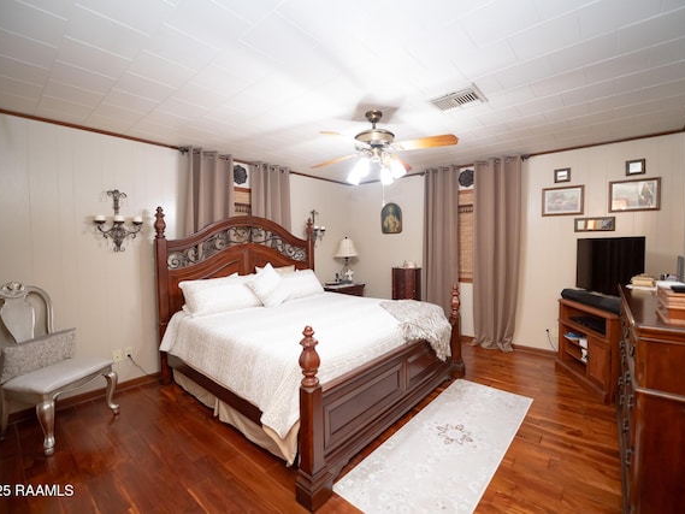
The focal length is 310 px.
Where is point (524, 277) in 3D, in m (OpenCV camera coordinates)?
(2.43, 0.27, 4.03)

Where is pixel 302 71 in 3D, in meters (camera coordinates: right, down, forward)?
(-0.26, -1.22, 2.03)

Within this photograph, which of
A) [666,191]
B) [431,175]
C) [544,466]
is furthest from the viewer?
[431,175]

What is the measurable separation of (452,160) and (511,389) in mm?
2911

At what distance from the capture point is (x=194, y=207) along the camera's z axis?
3.65m

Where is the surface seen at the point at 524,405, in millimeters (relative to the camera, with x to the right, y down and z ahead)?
(1637, 1329, 2719)

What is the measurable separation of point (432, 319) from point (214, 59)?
8.84ft

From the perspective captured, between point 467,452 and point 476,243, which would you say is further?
point 476,243

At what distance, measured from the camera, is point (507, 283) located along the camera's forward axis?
4.04 meters

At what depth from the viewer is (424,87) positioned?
7.29 feet

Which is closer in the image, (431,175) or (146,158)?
(146,158)

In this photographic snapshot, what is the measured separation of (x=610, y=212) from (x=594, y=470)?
2.81m

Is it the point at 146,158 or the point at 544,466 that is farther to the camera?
the point at 146,158

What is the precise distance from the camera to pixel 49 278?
285cm

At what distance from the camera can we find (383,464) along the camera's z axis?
205 cm

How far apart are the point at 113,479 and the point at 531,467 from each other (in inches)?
105

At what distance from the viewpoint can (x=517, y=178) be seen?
390 centimetres

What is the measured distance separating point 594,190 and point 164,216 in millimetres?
4915

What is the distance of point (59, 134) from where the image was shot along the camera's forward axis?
2.86m

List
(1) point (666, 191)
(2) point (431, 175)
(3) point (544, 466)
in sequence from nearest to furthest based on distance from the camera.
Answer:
(3) point (544, 466), (1) point (666, 191), (2) point (431, 175)

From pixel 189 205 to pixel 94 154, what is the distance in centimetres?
92

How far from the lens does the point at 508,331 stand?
4.04 metres

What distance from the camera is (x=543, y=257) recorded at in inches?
153
